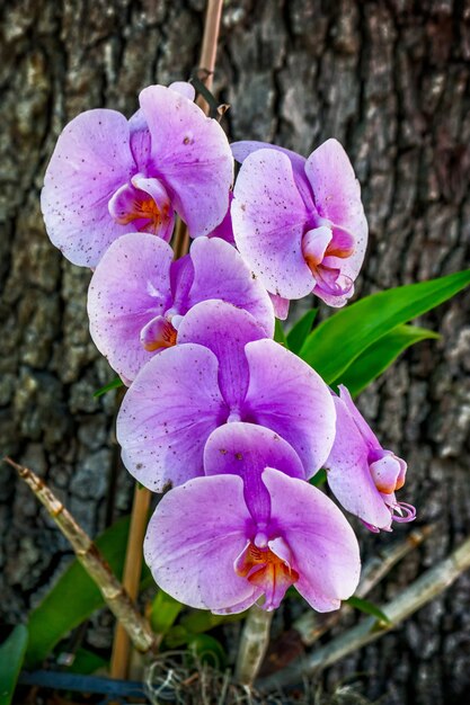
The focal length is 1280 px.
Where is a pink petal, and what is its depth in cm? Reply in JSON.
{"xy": [87, 185], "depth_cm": 56.0}
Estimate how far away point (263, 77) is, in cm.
77.5
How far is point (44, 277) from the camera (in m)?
0.806
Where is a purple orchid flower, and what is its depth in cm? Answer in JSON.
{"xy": [219, 398], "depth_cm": 52.4}
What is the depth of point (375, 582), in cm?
83.1
